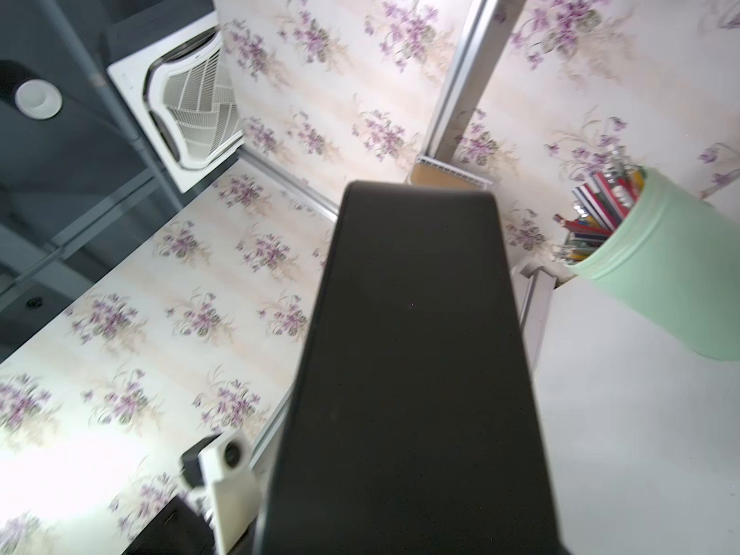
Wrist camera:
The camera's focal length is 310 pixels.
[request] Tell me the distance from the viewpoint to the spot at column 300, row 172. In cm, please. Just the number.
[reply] 95.3
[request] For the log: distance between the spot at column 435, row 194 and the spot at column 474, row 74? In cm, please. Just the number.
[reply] 54.0
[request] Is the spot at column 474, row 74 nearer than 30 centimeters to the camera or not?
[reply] no
